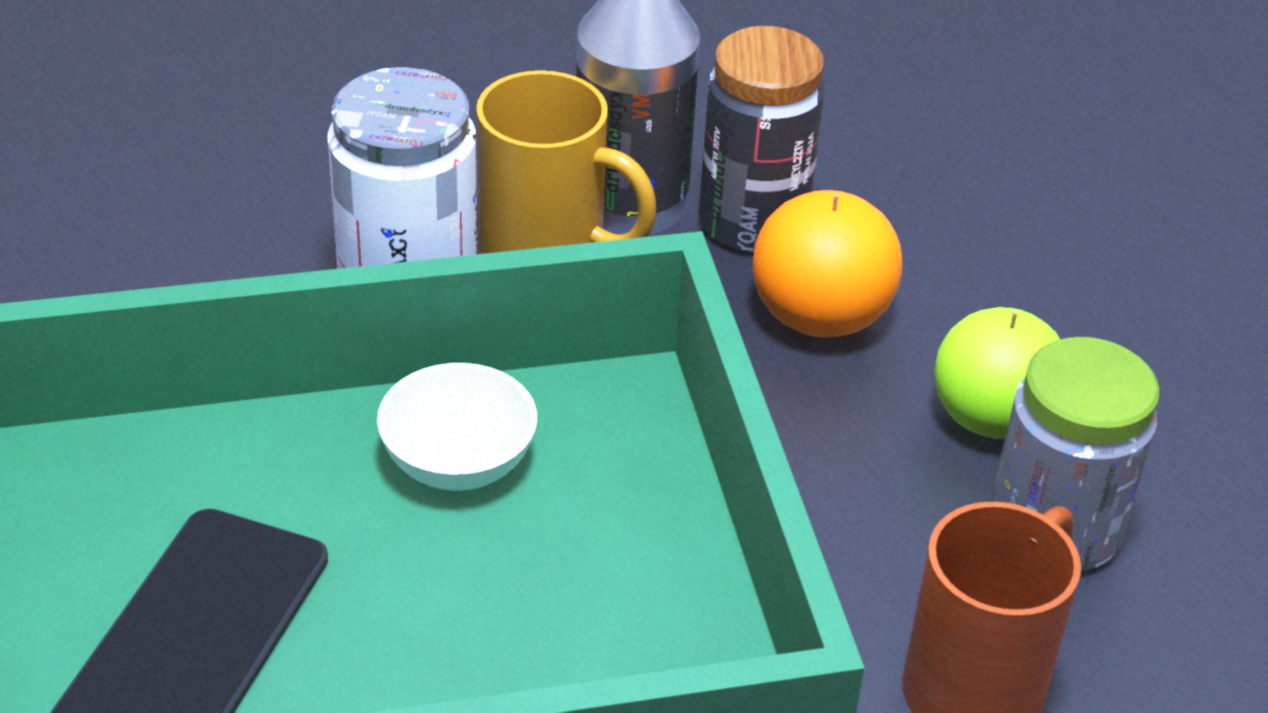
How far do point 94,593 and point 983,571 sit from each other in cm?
42.2

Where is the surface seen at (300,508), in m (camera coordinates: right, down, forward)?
(-0.167, 0.076, 1.039)

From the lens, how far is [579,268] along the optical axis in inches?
42.58

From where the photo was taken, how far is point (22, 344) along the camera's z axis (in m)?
1.038

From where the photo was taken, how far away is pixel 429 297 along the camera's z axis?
1.073m

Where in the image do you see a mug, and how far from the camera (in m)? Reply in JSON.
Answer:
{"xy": [548, 175], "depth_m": 1.123}

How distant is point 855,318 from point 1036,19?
15.15 inches

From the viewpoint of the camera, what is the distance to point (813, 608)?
0.909 m

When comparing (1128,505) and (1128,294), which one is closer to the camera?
(1128,505)

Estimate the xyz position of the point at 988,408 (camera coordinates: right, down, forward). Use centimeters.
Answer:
(18.2, 2.7, 106.3)

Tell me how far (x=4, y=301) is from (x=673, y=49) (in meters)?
0.396

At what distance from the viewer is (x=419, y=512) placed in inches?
40.94

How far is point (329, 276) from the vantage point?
1061 mm

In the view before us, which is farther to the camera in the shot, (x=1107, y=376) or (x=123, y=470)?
(x=123, y=470)

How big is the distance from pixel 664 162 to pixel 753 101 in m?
0.076

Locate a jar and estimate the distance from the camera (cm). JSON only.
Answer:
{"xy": [1081, 440], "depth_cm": 96.8}

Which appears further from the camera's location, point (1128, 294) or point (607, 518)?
point (1128, 294)

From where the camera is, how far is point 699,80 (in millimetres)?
1333

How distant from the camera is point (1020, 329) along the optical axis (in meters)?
1.068
